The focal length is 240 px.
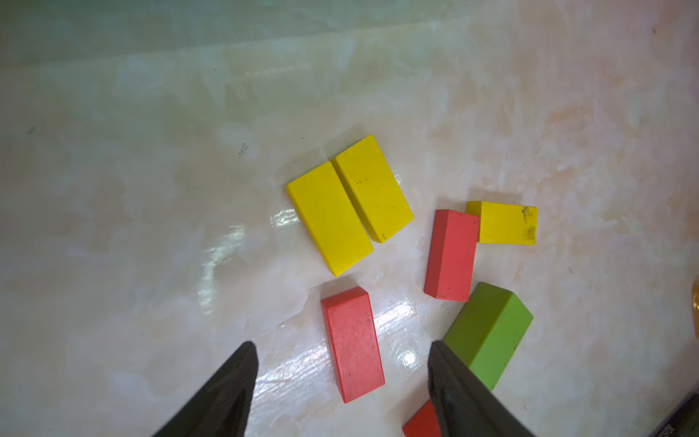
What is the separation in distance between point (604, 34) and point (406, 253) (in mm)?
309

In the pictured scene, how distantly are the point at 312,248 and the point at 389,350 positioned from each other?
9.2 centimetres

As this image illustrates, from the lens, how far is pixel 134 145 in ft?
0.424

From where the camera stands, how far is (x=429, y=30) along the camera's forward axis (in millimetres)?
184

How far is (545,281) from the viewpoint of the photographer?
226 mm

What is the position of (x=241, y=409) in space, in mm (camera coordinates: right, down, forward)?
(-35, 61, 82)

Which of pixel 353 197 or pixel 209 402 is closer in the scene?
pixel 209 402

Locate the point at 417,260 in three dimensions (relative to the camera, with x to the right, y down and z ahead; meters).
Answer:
(0.054, 0.033, 0.184)

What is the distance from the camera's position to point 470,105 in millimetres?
197

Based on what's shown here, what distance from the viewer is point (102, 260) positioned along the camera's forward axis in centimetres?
12.6

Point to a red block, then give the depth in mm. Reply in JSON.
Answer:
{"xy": [352, 363], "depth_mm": 153}

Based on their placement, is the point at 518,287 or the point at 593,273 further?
the point at 593,273

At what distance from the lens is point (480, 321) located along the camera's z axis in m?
0.181

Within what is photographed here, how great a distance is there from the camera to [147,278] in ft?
0.433

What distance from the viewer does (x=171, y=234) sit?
13.5 cm

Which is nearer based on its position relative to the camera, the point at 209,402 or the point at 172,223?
the point at 209,402

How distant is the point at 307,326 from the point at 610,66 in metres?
0.383

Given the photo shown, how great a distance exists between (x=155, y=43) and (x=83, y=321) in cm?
14.1
